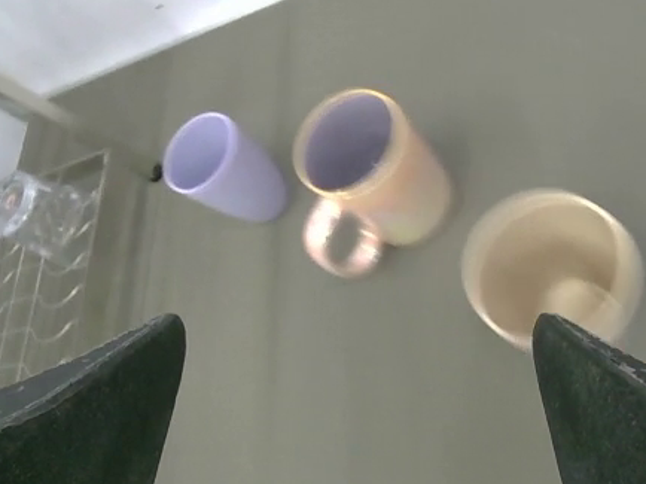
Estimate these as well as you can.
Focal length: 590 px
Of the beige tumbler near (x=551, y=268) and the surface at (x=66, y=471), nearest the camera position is the surface at (x=66, y=471).
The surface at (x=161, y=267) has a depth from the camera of 65.6 centimetres.
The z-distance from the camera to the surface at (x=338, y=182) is 47.2 centimetres.
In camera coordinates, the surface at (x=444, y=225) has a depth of 49.1 centimetres.
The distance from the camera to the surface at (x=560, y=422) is 12.4 centimetres.
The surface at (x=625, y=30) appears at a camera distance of 46.8 centimetres.
